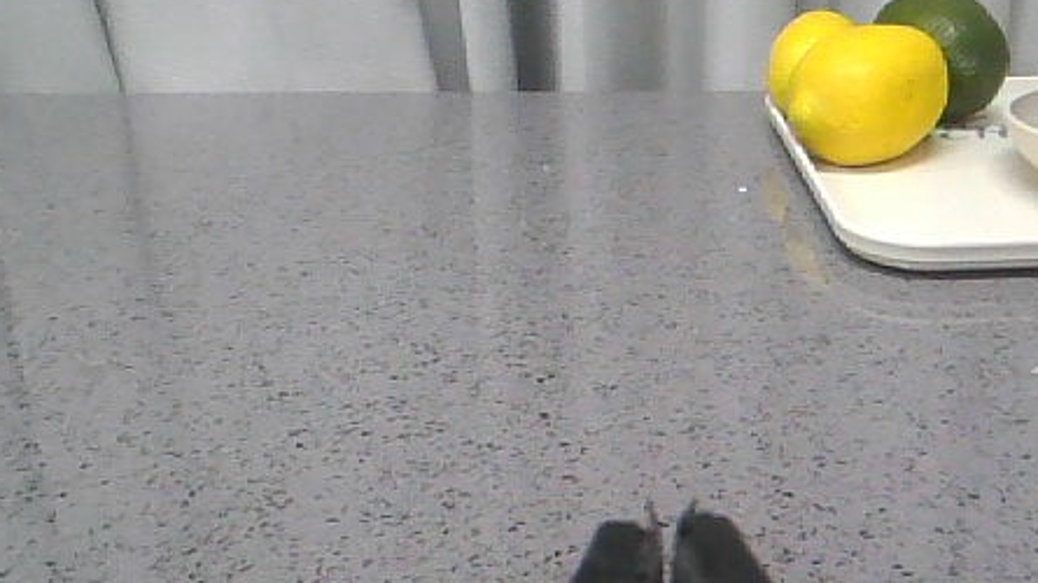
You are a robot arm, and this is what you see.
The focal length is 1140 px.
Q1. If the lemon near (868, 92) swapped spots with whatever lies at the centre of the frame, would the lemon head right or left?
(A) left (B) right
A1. (A)

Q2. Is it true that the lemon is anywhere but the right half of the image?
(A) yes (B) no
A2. (B)

